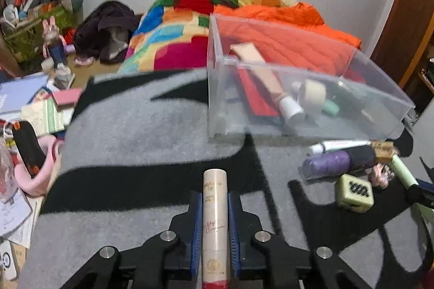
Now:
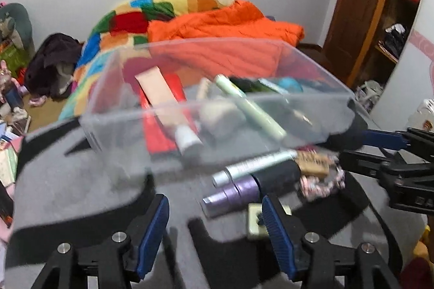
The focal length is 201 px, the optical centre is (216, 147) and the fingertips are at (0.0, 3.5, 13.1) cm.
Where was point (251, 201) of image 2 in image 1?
[344, 172]
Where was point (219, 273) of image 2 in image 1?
[317, 233]
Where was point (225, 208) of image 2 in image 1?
[323, 175]
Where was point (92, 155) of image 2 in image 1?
[185, 105]
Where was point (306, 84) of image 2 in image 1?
[375, 86]
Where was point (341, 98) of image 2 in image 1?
[404, 105]
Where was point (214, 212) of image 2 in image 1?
[313, 177]
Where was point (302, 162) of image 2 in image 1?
[377, 150]
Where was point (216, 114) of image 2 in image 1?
[314, 92]
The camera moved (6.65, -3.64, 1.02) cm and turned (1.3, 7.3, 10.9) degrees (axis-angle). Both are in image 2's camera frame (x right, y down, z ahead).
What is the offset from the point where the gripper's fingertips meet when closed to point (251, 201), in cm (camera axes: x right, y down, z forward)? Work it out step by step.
In image 1: (344, 172)
Lens distortion: too large to triangulate
Estimated depth ≈ 15.4 cm
Right of the camera ≈ 2.8 cm
Down from the camera ≈ 4.3 cm
From the fingertips = (right, down, depth) − fingertips = (2.8, 4.3, 15.4) − (0.0, 3.5, 13.1) = (2.8, 0.8, 2.3) cm
If I closed now, would that point be between the fingertips? no
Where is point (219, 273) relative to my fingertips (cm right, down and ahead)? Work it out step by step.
In image 1: (317, 233)
Lens distortion: too large to triangulate
Estimated depth ≈ 12.3 cm
Right of the camera ≈ 0.2 cm
Down from the camera ≈ 9.0 cm
From the fingertips = (right, down, depth) − fingertips = (0.2, 9.0, 12.3) − (0.0, 3.5, 13.1) = (0.2, 5.5, -0.8) cm
If I closed now, would that point be between the fingertips? no
